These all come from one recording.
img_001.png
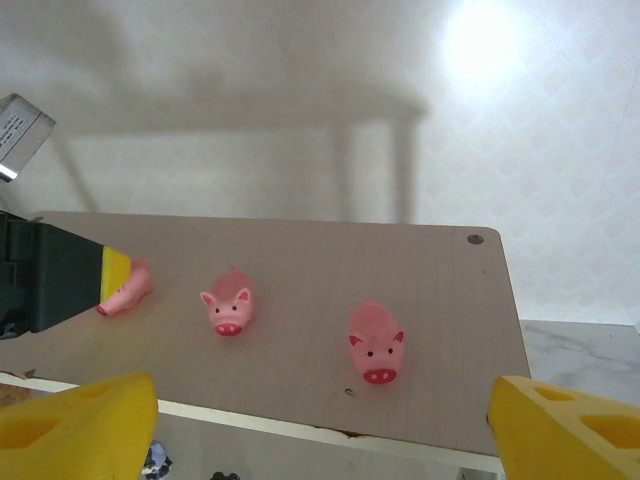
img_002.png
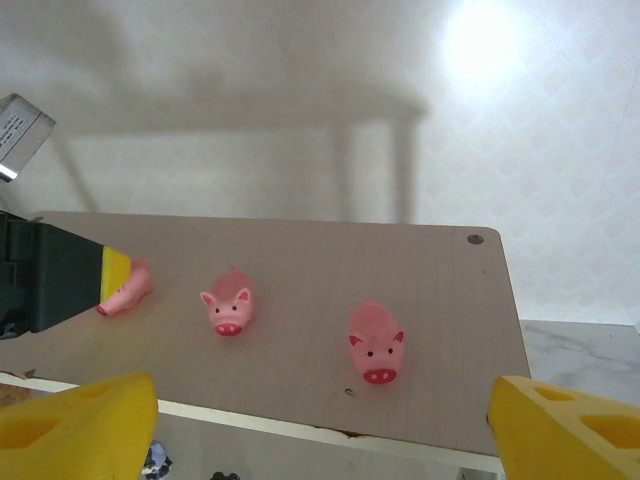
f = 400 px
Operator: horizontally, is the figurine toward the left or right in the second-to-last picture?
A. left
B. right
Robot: A.
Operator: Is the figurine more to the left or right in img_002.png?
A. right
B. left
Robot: B.
